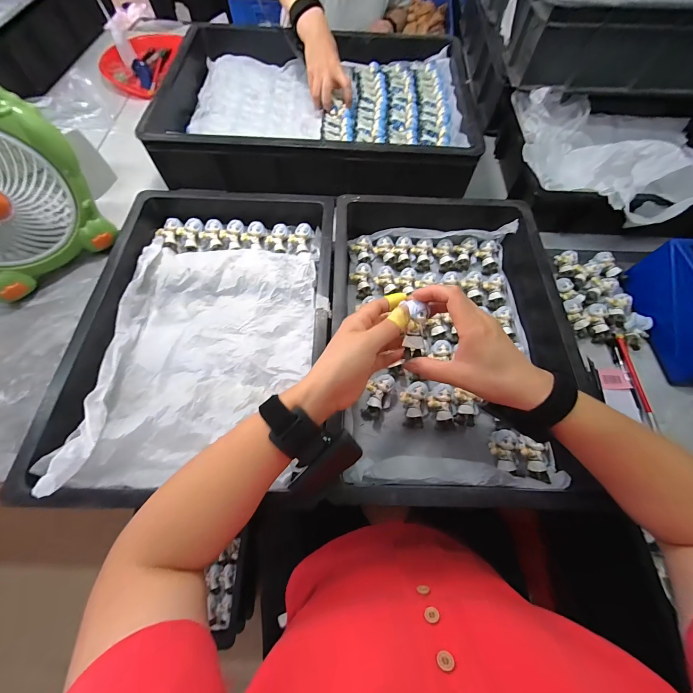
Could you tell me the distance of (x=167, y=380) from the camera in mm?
393

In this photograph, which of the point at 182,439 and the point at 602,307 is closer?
the point at 182,439

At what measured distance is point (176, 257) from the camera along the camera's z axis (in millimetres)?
450

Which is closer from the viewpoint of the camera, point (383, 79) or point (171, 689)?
point (171, 689)

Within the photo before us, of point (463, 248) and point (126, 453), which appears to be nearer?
point (126, 453)

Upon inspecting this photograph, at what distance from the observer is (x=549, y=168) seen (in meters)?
0.56

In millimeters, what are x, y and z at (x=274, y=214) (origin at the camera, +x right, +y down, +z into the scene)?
(-116, -215, 486)

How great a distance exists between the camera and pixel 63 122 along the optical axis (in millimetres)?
660

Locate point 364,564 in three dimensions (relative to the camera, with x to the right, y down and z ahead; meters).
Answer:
(0.020, 0.241, 0.331)

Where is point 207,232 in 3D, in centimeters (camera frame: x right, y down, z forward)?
(-22.2, -18.2, 47.9)

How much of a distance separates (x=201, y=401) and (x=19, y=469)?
0.571 ft

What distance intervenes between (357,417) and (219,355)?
0.670 feet

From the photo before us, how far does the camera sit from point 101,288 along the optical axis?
0.39m

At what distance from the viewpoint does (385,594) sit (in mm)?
264

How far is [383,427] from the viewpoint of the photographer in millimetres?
409

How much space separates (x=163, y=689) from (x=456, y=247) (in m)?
0.60

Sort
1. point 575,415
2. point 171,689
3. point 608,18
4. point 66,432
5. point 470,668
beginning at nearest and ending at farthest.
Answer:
point 171,689 → point 470,668 → point 575,415 → point 66,432 → point 608,18

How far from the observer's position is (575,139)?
0.57 m

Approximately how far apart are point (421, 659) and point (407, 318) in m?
0.25

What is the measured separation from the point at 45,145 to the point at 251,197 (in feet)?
0.84

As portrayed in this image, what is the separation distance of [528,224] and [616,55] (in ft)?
1.09

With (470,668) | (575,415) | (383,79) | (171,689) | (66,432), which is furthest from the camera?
(383,79)

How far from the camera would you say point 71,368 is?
0.35m
